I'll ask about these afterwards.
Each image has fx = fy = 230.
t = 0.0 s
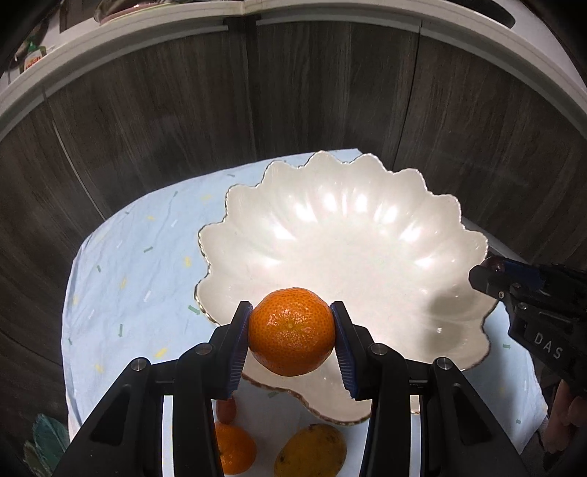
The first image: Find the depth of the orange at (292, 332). 0.089m.
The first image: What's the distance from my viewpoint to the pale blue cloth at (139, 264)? 0.244m.
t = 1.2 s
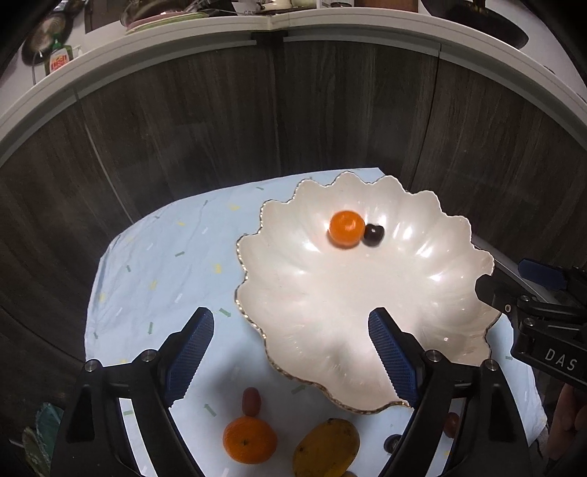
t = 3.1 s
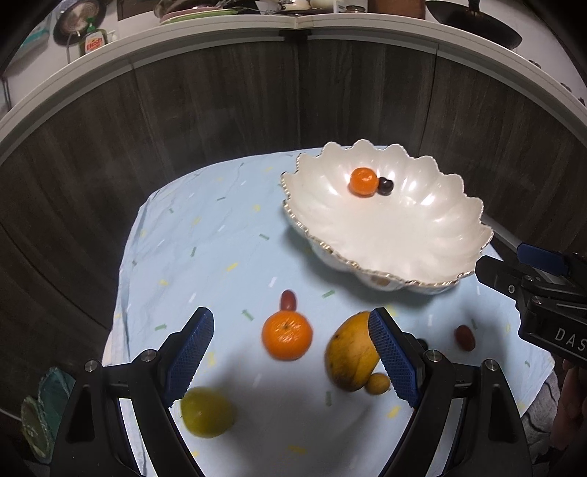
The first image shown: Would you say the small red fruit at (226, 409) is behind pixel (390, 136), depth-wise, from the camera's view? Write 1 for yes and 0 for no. 0
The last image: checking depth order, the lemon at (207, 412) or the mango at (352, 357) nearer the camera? The lemon.
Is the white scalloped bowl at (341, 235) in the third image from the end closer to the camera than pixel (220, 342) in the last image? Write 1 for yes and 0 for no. 0
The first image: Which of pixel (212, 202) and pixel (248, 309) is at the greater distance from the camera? Pixel (212, 202).
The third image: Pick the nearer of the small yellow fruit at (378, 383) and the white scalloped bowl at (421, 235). The small yellow fruit.
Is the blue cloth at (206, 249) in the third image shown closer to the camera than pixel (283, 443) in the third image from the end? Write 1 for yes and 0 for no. 0
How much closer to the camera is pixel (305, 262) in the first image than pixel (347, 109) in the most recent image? 0.257m.
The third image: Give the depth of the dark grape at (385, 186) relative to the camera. 0.325m.
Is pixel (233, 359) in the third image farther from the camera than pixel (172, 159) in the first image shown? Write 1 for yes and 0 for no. 0
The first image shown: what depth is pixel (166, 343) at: 0.187m.
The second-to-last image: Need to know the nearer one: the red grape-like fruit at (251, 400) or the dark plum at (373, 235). The red grape-like fruit.
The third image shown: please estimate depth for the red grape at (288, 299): 0.225m.
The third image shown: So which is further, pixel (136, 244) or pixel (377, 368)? Pixel (136, 244).
